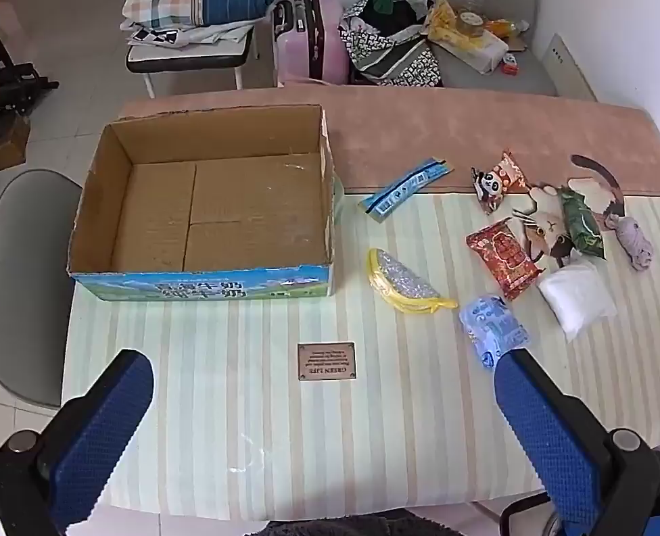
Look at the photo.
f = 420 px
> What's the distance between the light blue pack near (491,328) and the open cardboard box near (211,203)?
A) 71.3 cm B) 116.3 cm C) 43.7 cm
C
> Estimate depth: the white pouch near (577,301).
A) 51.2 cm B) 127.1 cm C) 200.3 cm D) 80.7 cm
A
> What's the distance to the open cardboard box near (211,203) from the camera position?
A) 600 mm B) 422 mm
A
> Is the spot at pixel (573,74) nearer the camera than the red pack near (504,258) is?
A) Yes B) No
B
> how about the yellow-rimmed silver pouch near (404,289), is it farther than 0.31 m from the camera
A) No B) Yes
B
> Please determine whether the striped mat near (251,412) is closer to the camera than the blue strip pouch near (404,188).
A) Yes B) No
A
